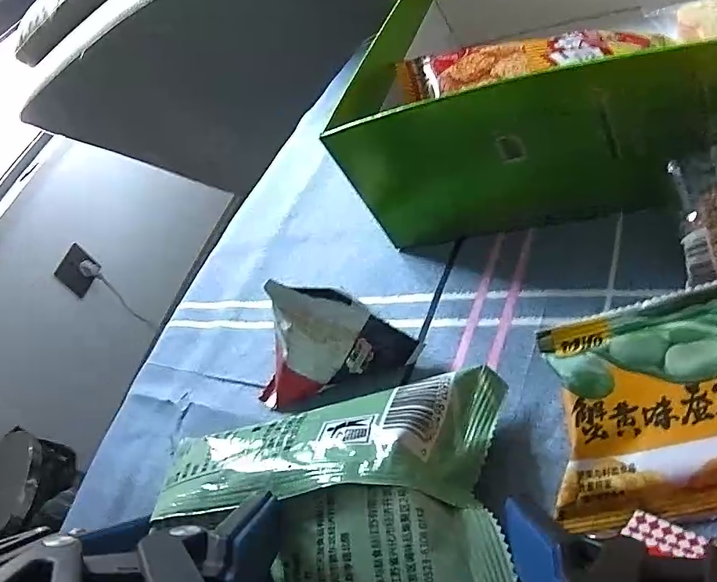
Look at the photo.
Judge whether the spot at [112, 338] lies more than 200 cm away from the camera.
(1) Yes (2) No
(2)
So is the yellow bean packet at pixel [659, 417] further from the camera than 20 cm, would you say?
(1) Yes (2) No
(2)
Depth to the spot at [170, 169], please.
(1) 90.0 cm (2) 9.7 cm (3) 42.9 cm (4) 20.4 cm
(1)
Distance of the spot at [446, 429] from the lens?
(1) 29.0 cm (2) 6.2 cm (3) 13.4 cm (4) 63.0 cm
(3)
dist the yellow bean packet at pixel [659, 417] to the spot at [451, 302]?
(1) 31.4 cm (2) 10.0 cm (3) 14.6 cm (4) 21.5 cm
(2)
